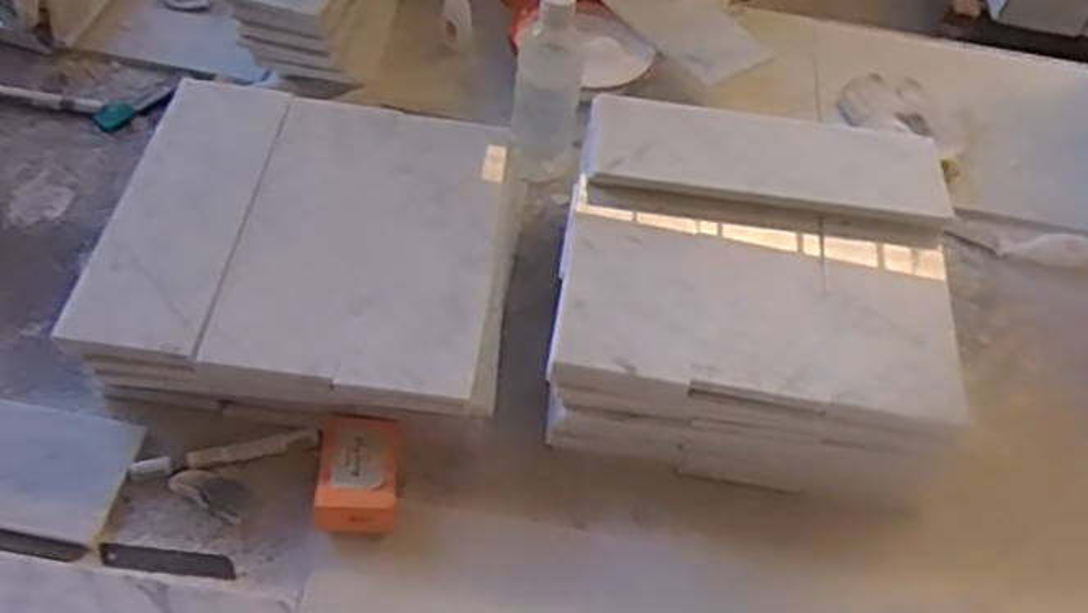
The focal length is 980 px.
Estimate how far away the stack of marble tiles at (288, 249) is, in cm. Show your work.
Endpoints: (53, 329), (497, 389)
Real size ≈ 38.6 cm
Size in the image = √((497 - 53)² + (389 - 329)²) = 448 px
Depth = focal length · real size / size in the image = 980 · 38.6 / 448 = 84.4 cm
